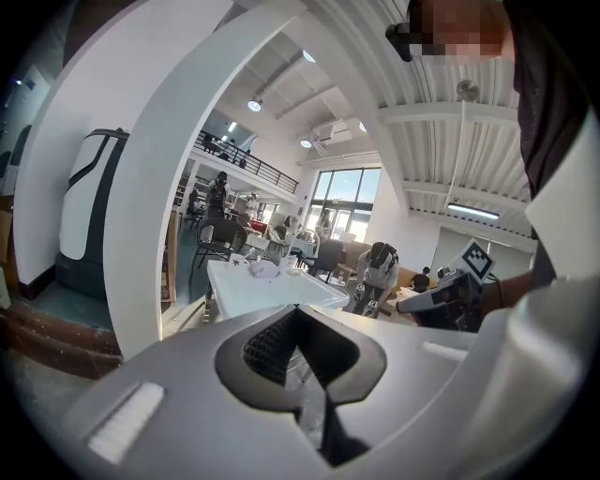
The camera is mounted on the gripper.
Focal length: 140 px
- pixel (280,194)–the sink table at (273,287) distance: 6.97 meters
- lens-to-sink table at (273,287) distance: 0.70 meters
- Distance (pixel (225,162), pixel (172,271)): 5.95 meters
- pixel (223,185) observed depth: 2.48 meters
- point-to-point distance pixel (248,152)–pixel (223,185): 4.48 meters
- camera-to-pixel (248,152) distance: 5.79 meters
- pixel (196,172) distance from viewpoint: 4.52 meters
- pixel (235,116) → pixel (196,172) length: 3.02 meters
